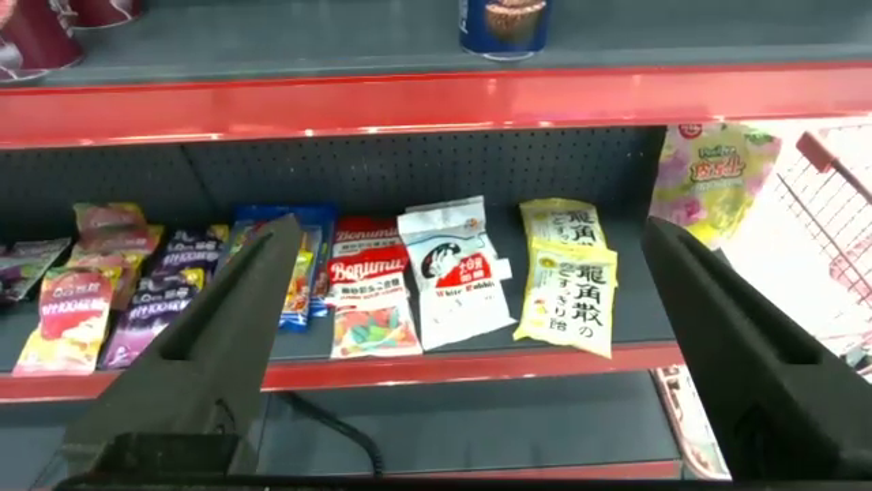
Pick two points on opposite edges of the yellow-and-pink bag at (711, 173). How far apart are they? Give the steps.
Actual size: about 16.9 cm
Endpoints: (662, 148), (755, 196)
Size in pixels = sqrt((755 - 662)^2 + (196 - 148)^2) = 105 px
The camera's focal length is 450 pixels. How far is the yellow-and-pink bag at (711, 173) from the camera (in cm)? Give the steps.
Distance from the camera = focal length * actual size / size in pixels = 450 * 16.9 / 105 = 72.4 cm
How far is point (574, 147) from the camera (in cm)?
74.8
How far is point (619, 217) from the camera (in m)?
0.807
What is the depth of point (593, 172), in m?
0.785
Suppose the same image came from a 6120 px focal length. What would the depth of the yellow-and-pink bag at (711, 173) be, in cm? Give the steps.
Distance from the camera = focal length * actual size / size in pixels = 6120 * 16.9 / 105 = 985.0 cm
